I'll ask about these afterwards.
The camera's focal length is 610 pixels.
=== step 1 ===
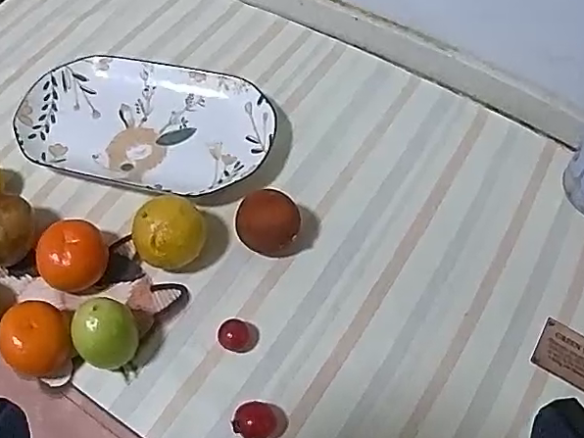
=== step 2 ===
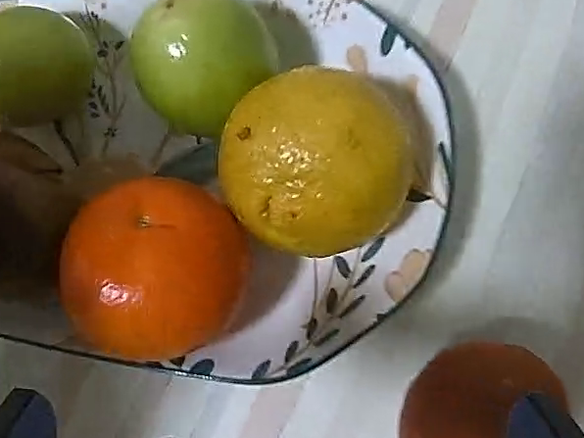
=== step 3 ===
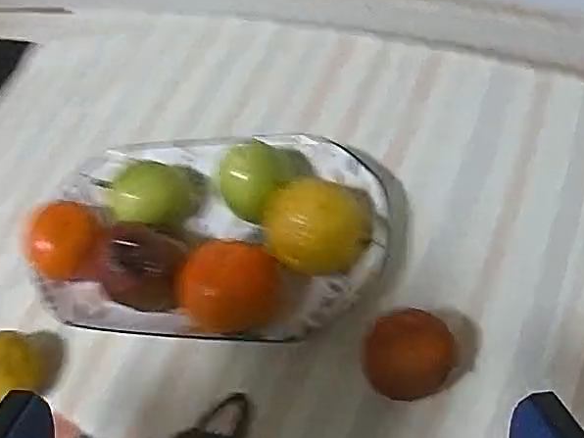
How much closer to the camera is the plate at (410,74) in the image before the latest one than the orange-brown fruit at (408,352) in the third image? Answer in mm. 108
